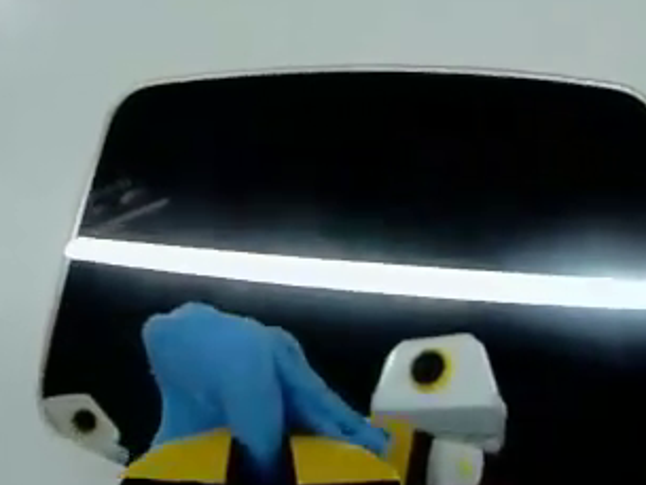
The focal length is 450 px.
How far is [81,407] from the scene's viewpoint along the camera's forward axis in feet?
0.496

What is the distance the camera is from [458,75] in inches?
5.98

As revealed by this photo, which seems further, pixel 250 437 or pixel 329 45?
pixel 329 45

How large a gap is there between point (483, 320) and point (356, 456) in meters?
0.057

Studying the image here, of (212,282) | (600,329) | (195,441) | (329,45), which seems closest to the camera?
(195,441)

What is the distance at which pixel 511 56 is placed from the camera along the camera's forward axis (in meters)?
0.153

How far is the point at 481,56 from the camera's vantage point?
6.15 inches

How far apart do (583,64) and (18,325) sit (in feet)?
0.902

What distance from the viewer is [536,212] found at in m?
0.133

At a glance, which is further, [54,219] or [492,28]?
[54,219]

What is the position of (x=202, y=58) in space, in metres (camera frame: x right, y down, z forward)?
(-0.054, -0.086, 0.189)

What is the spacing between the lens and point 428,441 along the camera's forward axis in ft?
0.402

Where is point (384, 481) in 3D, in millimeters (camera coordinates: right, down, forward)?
(15, 52, 87)

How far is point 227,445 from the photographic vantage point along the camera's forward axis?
0.096 m

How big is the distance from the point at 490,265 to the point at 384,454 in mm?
65

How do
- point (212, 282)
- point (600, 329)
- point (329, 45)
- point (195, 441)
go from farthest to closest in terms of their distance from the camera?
point (329, 45), point (212, 282), point (600, 329), point (195, 441)

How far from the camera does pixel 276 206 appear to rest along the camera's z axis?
0.155 m

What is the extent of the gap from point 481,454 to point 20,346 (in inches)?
7.82

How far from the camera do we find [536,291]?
0.127 m

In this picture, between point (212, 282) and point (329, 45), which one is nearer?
point (212, 282)

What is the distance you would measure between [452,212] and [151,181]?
0.384ft

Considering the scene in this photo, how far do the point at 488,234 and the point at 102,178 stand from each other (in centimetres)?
15.8

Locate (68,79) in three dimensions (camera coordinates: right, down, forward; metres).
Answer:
(-0.143, -0.095, 0.214)
